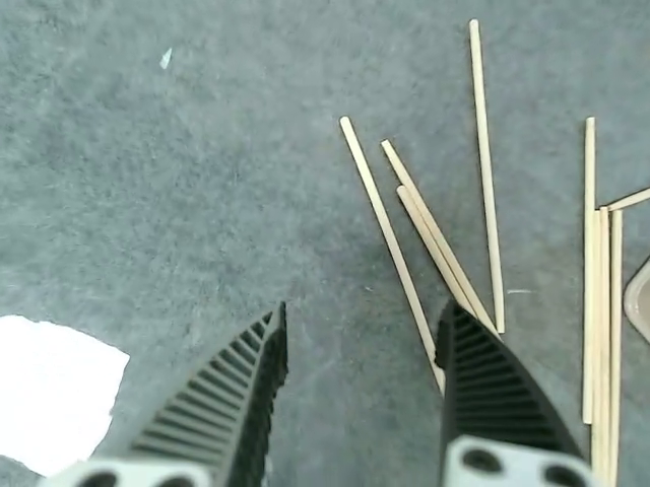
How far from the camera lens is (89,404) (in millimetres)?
235

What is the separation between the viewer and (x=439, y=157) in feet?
0.915

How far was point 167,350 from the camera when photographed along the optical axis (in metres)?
0.244

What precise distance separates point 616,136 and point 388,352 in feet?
0.687

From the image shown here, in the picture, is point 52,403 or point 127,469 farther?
point 52,403

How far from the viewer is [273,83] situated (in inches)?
10.27

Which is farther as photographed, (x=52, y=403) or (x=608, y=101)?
(x=608, y=101)

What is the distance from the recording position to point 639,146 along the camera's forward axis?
0.307 metres

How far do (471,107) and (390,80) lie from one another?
0.178 ft

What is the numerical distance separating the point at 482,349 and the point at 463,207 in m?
0.191

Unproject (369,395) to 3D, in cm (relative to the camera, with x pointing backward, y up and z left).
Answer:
(-26.4, -8.6, -2.6)

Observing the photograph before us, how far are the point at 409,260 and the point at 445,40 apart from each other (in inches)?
5.42

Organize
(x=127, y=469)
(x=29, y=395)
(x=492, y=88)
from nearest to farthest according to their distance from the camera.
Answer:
1. (x=127, y=469)
2. (x=29, y=395)
3. (x=492, y=88)

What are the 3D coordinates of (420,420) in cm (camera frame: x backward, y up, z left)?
(-26.9, -10.3, -5.7)

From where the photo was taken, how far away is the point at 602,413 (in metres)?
0.291

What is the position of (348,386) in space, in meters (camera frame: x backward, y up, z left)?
(-0.262, -0.081, -0.014)

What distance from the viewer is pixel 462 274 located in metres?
0.276

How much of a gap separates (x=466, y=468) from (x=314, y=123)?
0.728 feet

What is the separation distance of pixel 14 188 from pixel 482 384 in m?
0.242

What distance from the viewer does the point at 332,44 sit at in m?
0.269

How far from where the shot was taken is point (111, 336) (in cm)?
23.9

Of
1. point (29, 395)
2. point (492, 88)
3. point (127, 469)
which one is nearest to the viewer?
point (127, 469)

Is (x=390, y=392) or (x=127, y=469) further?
(x=390, y=392)
